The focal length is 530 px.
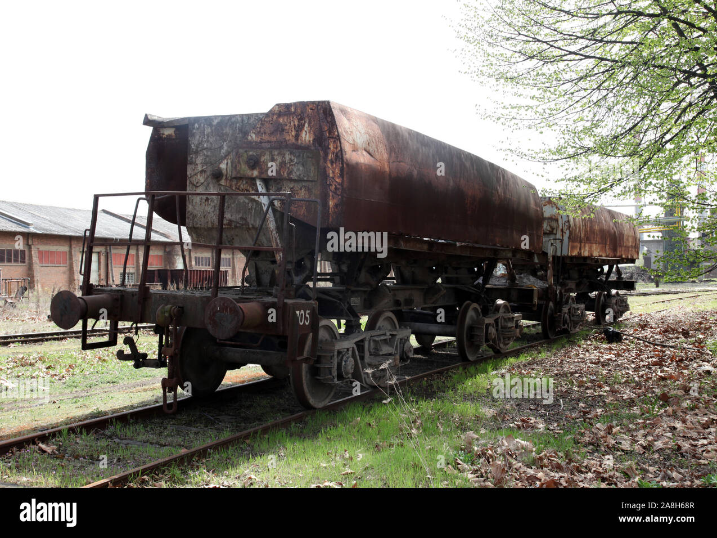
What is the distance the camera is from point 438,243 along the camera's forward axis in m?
7.90

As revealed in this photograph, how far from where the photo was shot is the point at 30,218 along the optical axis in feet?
91.6

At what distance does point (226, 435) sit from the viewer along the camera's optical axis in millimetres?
5547

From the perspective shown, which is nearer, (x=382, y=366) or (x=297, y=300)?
(x=297, y=300)

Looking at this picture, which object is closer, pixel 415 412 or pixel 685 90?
pixel 415 412

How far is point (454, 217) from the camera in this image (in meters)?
7.97

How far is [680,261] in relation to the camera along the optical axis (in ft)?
29.5

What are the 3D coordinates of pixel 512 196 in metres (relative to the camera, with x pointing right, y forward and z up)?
(2.86, 9.96, 1.35)

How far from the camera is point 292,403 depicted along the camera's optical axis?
6.94m

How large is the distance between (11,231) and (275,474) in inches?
1014

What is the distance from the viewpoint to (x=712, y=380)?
7.60 meters

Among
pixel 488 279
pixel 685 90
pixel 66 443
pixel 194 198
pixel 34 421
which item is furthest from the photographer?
pixel 488 279

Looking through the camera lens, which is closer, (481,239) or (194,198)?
(194,198)

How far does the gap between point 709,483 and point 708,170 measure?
736 cm

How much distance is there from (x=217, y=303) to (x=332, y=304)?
2.23m

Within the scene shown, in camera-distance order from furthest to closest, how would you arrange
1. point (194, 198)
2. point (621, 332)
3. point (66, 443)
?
1. point (621, 332)
2. point (194, 198)
3. point (66, 443)

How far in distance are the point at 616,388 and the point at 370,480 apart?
4770mm

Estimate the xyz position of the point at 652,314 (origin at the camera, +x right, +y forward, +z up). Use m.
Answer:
(10.17, 18.51, -1.59)

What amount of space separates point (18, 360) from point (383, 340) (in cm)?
657

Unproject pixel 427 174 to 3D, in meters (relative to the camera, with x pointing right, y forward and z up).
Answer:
(0.96, 7.40, 1.31)

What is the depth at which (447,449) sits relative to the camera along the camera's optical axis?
4.87 m

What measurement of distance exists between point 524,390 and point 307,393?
3.32 metres

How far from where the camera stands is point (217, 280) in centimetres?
537
